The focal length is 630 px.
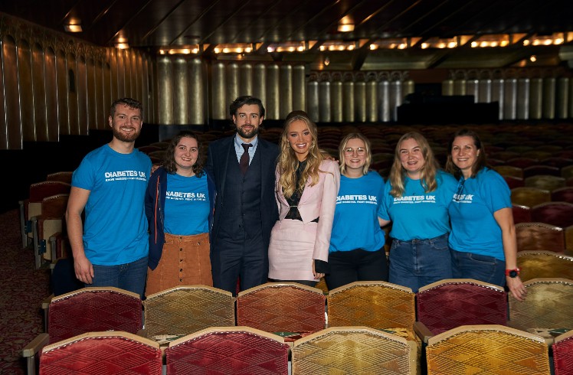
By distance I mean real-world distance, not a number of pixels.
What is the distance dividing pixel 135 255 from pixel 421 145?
188cm

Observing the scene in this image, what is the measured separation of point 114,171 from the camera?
366 centimetres

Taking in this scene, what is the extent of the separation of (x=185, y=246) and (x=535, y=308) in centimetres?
207

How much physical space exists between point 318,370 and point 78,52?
1224 centimetres

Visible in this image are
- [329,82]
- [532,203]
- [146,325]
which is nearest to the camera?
[146,325]

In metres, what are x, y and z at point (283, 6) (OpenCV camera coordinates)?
(-0.08, -4.12, 14.22)

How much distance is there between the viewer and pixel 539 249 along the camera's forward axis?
187 inches

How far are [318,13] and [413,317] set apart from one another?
12.7 metres

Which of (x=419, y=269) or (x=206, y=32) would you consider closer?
(x=419, y=269)

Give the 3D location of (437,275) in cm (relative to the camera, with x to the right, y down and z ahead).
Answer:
(92, 53, 380)

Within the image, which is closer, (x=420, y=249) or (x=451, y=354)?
(x=451, y=354)

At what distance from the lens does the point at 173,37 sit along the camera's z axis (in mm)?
15555

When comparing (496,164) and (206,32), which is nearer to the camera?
(496,164)

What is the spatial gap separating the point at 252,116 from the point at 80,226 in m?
1.21

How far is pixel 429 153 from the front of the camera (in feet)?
12.8

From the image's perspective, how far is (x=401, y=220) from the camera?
3.88m

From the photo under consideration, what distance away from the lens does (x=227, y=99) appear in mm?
20703

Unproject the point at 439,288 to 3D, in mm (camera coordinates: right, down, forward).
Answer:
(816, 542, 3342)

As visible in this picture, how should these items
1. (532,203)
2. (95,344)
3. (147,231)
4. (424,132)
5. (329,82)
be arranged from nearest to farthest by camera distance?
1. (95,344)
2. (147,231)
3. (532,203)
4. (424,132)
5. (329,82)

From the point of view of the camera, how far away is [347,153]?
3.88 m

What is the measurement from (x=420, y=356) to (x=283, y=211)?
1229 mm

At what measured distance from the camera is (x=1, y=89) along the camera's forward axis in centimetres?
990

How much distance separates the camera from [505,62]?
958 inches
